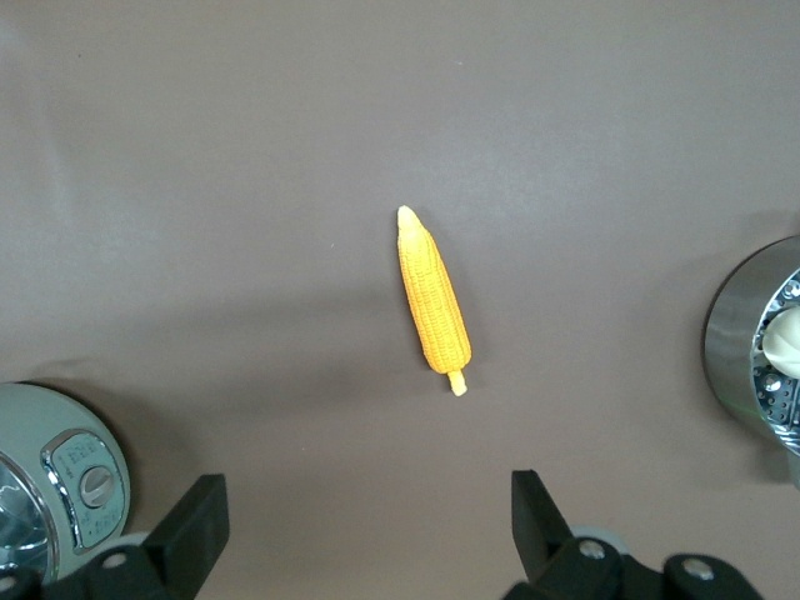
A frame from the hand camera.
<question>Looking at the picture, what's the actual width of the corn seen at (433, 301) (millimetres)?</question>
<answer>50 mm</answer>
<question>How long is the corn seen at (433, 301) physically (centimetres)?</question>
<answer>21.4 cm</answer>
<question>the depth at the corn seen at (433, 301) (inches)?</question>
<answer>19.7 in</answer>
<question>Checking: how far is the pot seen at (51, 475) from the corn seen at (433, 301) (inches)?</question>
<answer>15.9 in</answer>
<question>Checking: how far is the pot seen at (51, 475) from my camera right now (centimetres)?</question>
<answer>45.6 cm</answer>
